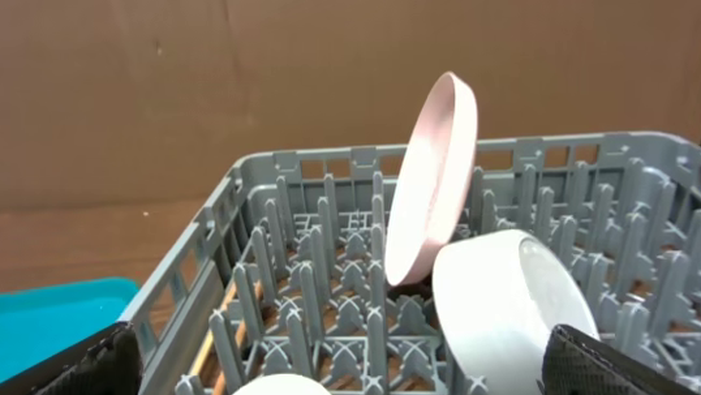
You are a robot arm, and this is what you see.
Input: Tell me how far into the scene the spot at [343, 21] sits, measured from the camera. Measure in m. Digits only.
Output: 0.535
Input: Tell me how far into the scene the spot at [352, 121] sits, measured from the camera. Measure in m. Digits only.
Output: 0.598
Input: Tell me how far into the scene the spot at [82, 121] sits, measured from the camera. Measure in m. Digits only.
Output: 0.595
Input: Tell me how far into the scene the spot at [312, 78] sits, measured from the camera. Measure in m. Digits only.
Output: 0.569
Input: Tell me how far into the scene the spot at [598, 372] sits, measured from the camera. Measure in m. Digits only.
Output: 0.077
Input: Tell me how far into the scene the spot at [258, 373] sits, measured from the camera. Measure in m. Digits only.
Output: 0.340
